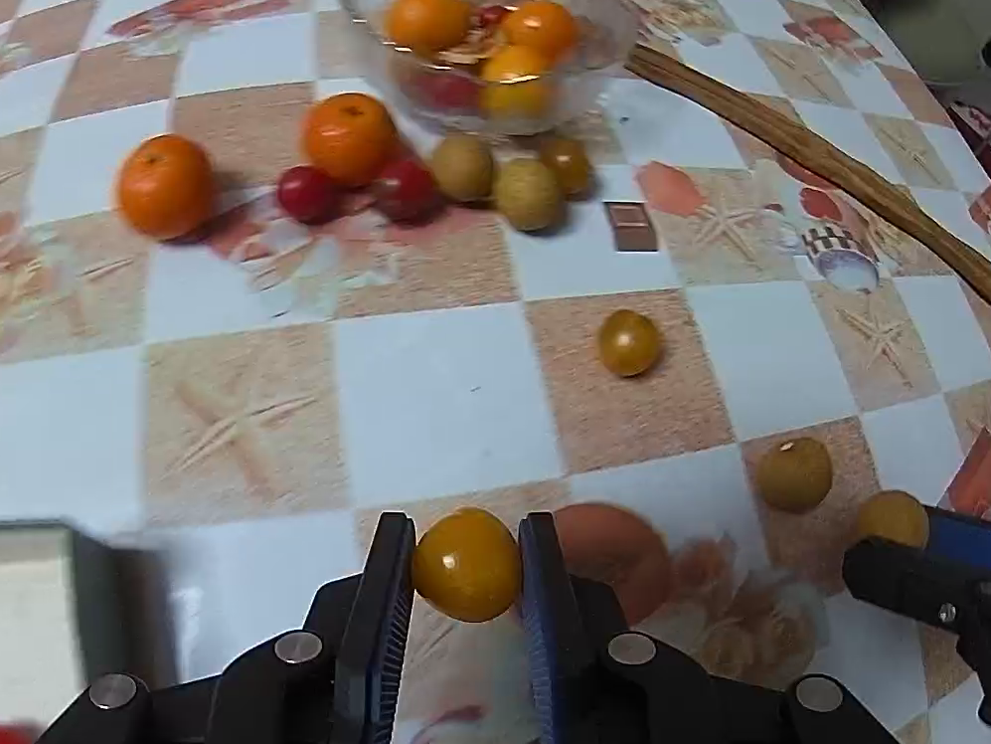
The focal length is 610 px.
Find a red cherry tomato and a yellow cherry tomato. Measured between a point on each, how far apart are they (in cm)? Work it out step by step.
Red cherry tomato: at (303, 194), depth ≈ 20.4 cm
Yellow cherry tomato: at (469, 562), depth ≈ 10.8 cm
Difference across the image ≈ 11.3 cm
Depth difference = 20.4 - 10.8 = 9.6 cm
Total distance = √(difference across the image² + depth difference²) = √(11.3² + 9.6²) = 14.8 cm
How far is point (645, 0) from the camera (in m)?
0.319
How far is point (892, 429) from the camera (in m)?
0.213
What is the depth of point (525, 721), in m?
0.155
